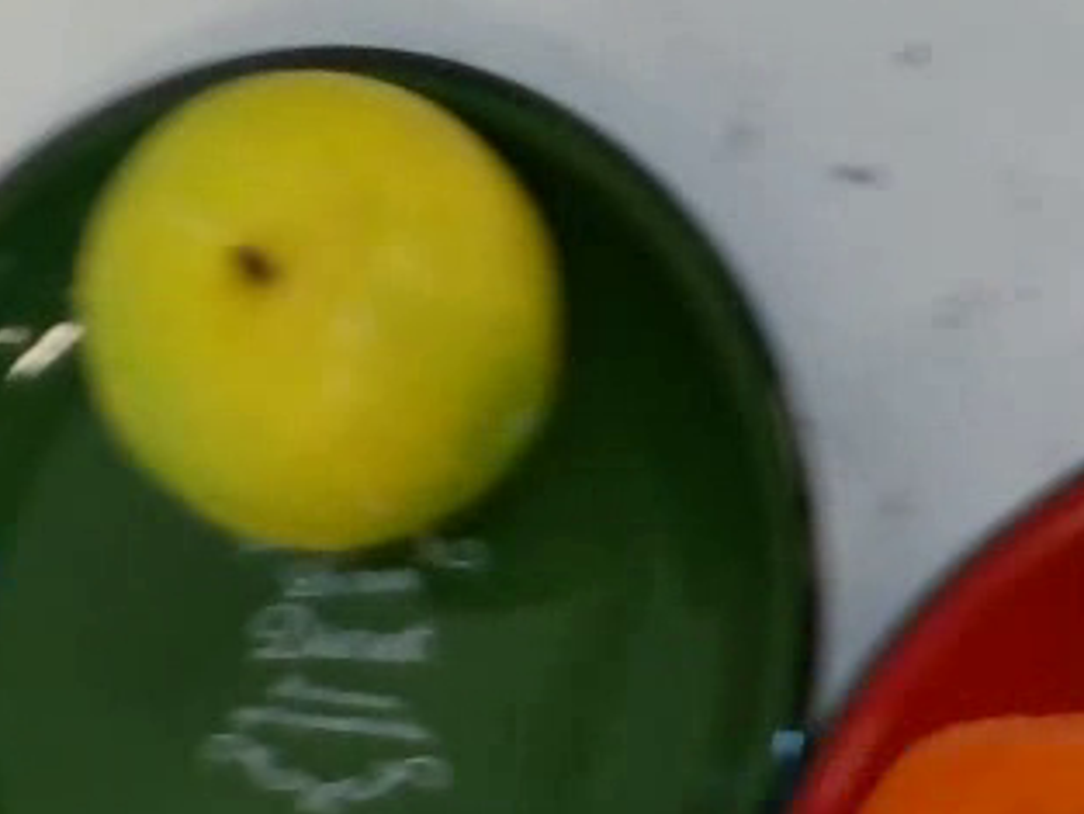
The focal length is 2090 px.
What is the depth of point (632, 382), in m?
0.399
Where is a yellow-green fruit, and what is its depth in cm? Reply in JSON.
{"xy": [316, 275], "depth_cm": 35.4}
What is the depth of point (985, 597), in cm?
34.4
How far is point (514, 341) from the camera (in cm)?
36.5
